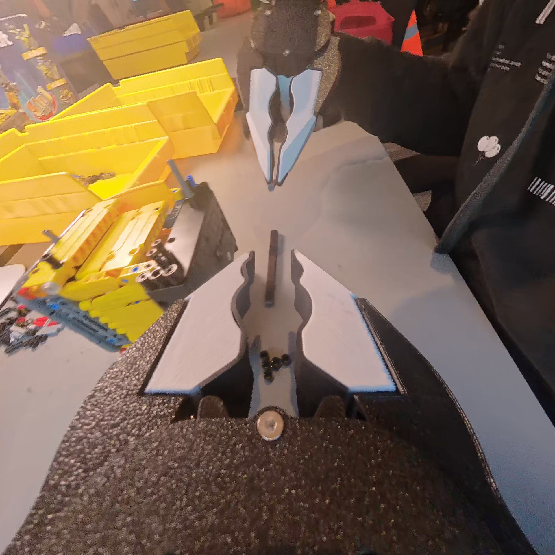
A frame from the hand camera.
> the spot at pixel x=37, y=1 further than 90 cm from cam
No
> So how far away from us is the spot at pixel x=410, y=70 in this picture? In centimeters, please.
28.8 cm
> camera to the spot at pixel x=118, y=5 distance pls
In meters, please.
2.831 m
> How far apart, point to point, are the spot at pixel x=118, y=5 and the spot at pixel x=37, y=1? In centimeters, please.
389.5 cm
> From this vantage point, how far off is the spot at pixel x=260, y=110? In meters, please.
0.209 m
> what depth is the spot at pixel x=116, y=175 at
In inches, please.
18.4 in
